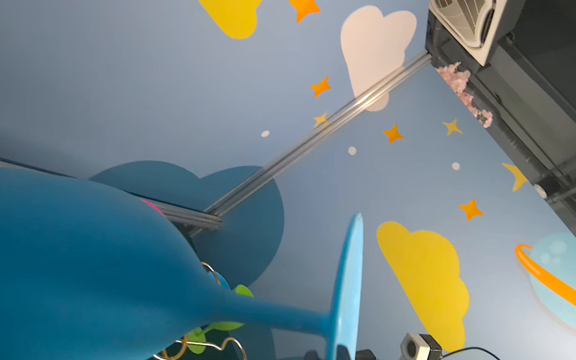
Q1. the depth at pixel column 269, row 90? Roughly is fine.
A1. 751 millimeters from the camera.

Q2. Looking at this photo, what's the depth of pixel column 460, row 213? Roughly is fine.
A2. Maybe 825 millimeters.

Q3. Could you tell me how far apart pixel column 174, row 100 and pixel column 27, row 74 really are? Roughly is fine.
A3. Around 212 millimeters, point to point.

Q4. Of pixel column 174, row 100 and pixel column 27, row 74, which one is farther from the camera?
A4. Pixel column 174, row 100 is the farther one.

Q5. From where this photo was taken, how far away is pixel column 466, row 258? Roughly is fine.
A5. Roughly 797 millimeters from the viewpoint.

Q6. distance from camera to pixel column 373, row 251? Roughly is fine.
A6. Roughly 887 millimeters.

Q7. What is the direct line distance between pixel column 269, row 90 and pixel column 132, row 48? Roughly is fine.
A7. Looks like 299 millimeters.

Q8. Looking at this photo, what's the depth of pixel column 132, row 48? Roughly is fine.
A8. The camera is 529 millimeters from pixel column 132, row 48.

